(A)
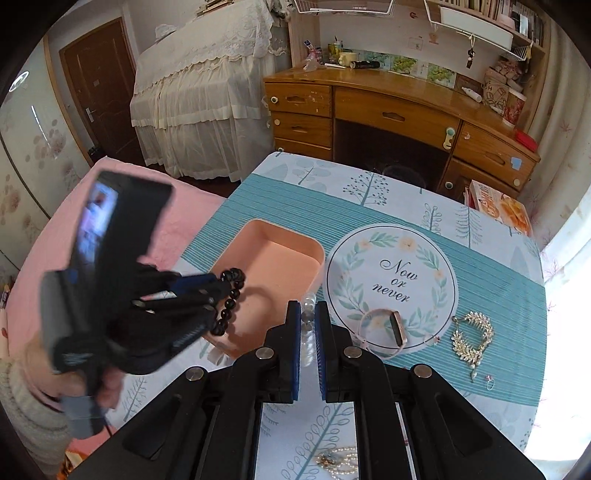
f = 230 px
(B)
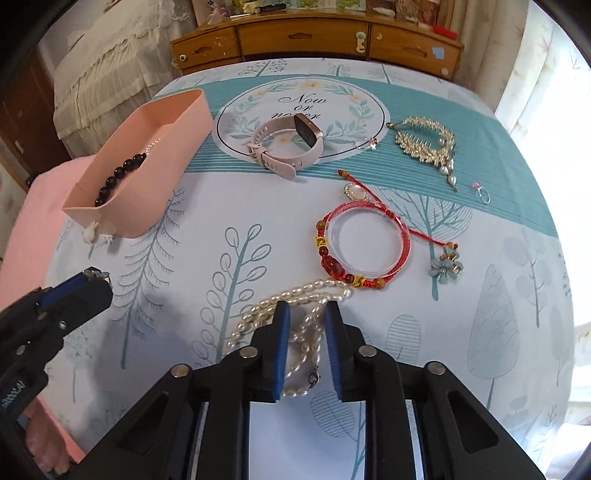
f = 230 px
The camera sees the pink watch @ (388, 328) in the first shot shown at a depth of 27.8 cm.
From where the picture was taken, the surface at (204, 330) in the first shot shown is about 14.3 cm away.
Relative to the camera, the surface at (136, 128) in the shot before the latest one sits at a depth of 144.0 cm.
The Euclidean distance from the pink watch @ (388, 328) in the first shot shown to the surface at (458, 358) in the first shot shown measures 12.0 cm.
